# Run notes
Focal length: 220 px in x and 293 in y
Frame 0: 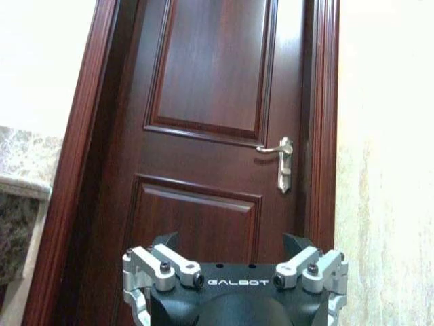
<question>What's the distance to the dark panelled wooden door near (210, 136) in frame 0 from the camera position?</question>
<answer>It's about 77.9 centimetres away.</answer>
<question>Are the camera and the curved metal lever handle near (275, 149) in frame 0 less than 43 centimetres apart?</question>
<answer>no</answer>
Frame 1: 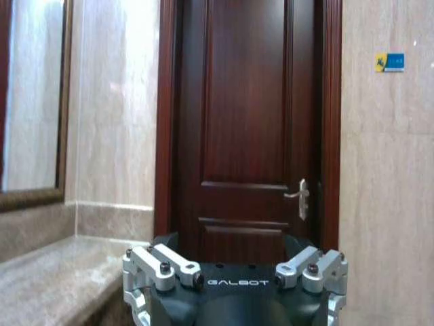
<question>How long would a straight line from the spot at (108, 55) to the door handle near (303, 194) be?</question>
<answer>106.3 centimetres</answer>
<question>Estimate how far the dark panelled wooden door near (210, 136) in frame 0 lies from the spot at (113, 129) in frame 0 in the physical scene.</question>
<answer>approx 34.8 centimetres</answer>
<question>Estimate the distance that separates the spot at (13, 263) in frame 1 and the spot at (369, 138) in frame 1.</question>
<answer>I'd say 142.2 centimetres.</answer>
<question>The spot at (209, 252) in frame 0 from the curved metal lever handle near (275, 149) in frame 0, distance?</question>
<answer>Looks like 34.2 centimetres.</answer>
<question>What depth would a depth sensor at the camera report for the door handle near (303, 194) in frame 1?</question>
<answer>The camera is 105.1 centimetres from the door handle near (303, 194) in frame 1.</answer>
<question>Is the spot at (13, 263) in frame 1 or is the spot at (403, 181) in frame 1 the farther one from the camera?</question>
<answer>The spot at (403, 181) in frame 1 sits farther back.</answer>
